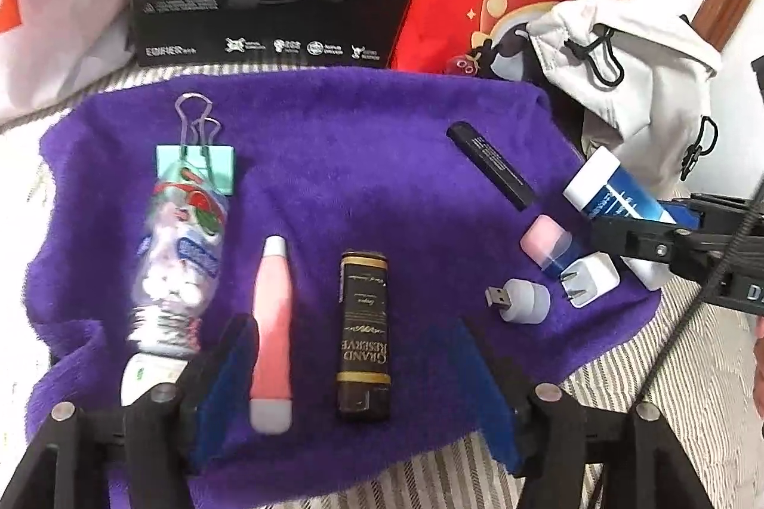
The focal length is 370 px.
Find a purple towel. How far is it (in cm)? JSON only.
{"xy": [346, 160], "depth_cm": 22.1}
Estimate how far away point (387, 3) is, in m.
0.243
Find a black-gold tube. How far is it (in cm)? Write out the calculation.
Position in the image: (362, 375)
Opposite edges: (341, 336), (388, 336)
Size in pixels = 388 - 341 = 47 px
Real size ≈ 2.0 cm
Distance from the camera = focal length * real size / size in pixels = 370 * 2.0 / 47 = 15.7 cm
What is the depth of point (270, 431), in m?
0.123
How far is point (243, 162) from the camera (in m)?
0.202
